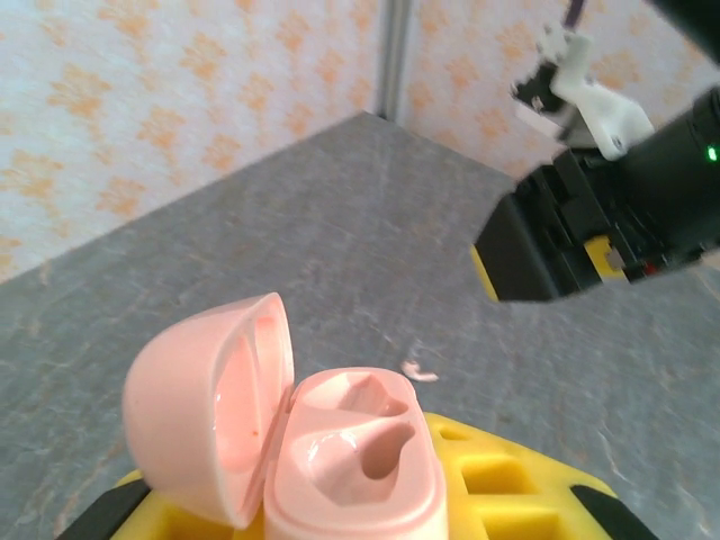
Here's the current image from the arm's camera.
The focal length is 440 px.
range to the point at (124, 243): 51.6 cm
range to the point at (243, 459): 6.2 cm
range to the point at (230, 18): 51.3 cm
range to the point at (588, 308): 48.2 cm
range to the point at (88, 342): 41.8 cm
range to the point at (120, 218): 53.4 cm
